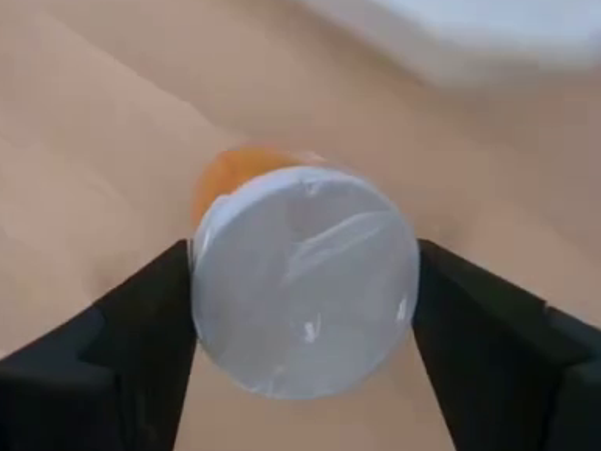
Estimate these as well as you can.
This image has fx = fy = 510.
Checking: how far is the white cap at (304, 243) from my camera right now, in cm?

It's roughly 8.8 cm from the lens.

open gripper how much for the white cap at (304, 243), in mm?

41 mm, roughly.

